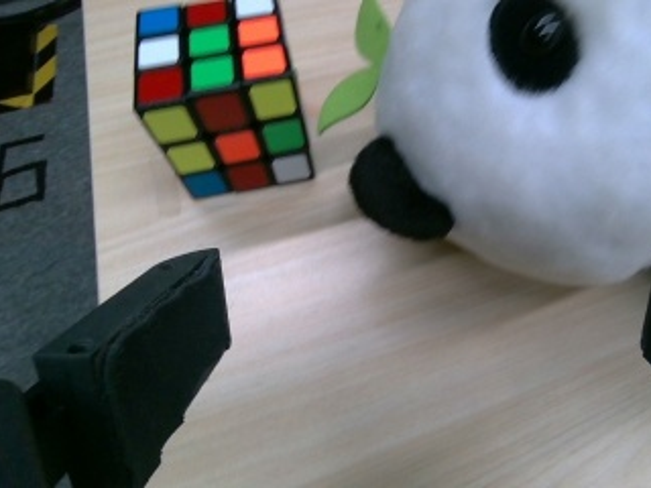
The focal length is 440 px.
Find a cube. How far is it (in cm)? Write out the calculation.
Pixel: (216, 90)
Opposite edges: (135, 110), (295, 82)
Size in the image = √((295 - 135)² + (110 - 82)²) = 162 px
Actual size ≈ 5.5 cm
Depth = focal length × actual size / size in the image = 440 × 5.5 / 162 = 14.9 cm
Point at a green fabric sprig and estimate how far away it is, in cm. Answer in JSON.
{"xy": [350, 96], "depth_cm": 20.6}
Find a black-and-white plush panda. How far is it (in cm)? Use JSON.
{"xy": [603, 127], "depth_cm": 10.4}
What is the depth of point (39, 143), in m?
1.036
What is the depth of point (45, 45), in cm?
121.6
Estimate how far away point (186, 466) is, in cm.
14.6
